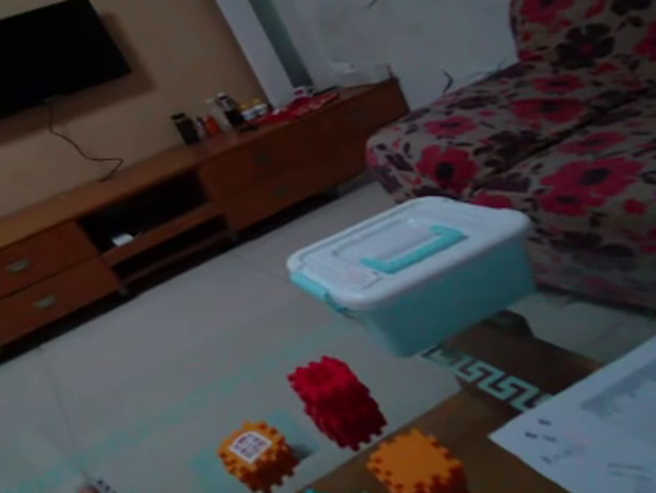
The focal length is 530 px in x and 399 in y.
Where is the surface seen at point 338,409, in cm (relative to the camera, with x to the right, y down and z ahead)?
(0.3, 18.9, 52.7)

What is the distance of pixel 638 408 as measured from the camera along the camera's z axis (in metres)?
0.538

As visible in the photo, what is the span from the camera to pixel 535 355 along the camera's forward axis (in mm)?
770

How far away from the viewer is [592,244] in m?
1.095

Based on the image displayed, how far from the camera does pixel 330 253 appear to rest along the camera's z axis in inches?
28.04

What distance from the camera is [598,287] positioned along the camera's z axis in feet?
3.954

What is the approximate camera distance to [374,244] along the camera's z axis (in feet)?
2.320

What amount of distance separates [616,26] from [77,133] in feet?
5.986

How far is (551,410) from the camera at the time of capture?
1.809ft

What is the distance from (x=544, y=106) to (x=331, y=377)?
109.9 centimetres

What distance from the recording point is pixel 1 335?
181.9cm

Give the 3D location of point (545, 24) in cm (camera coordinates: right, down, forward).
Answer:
(54.2, -75.7, 146.1)

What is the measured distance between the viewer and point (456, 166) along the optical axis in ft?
3.912

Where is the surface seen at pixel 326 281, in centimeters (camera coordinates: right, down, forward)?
(-0.6, 5.0, 64.2)

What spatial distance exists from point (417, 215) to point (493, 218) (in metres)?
0.098
